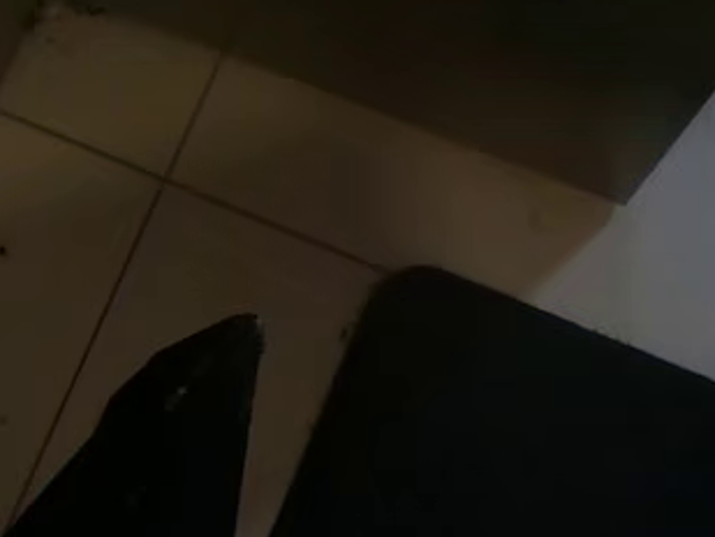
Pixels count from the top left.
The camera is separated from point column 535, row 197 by 0.715 meters.
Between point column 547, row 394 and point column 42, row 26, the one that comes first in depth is point column 547, row 394.
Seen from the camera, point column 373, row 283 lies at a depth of 0.731 meters.
